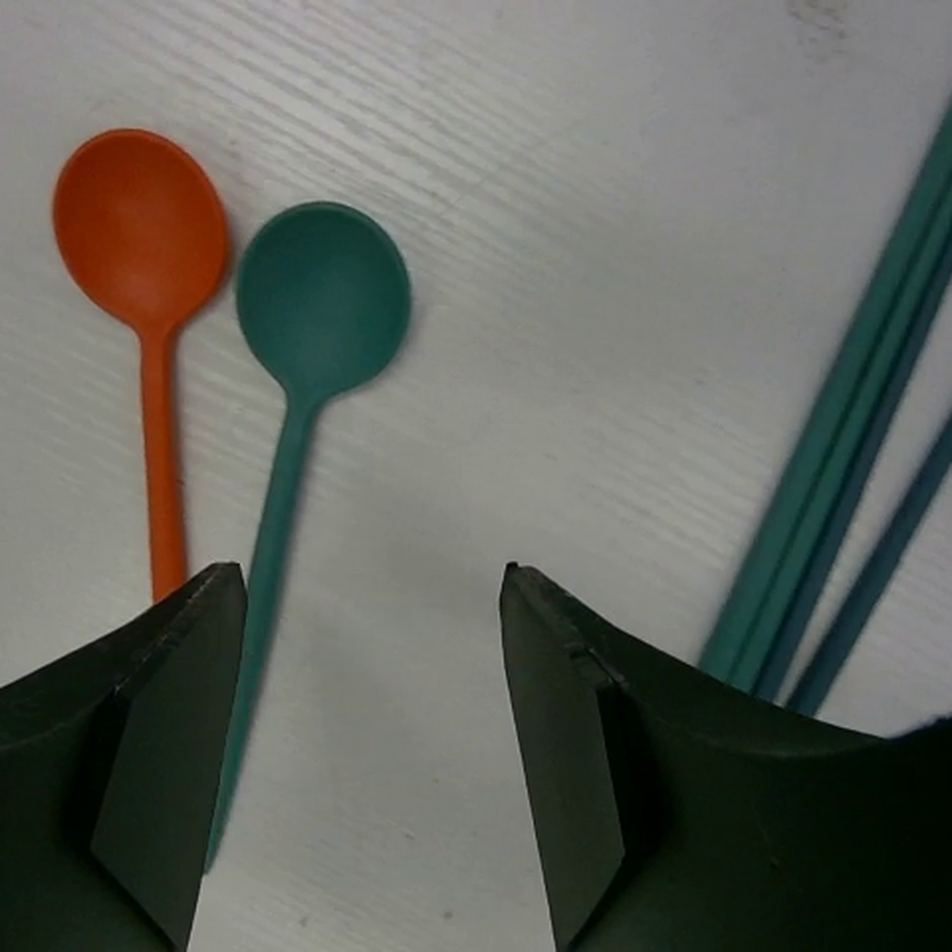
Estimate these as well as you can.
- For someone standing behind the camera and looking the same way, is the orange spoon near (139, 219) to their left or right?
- left
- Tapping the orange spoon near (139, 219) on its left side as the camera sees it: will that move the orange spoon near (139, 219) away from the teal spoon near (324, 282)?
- no
